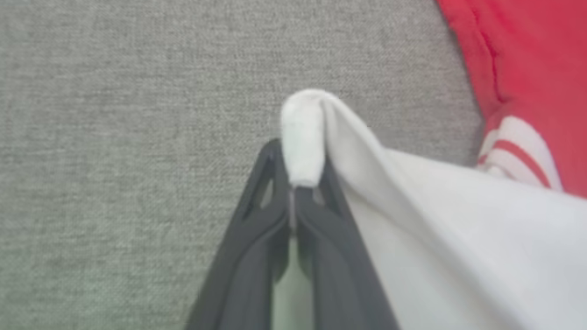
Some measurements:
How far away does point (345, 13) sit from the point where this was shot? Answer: It's about 14.9 centimeters away.
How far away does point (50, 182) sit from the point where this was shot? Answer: It's about 10.9 centimeters away.
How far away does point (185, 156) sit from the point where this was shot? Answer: It's about 11.7 centimeters away.
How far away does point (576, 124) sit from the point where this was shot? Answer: It's about 13.4 centimeters away.
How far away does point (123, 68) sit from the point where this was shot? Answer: It's about 12.7 centimeters away.
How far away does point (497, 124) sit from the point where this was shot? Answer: It's about 12.7 centimeters away.
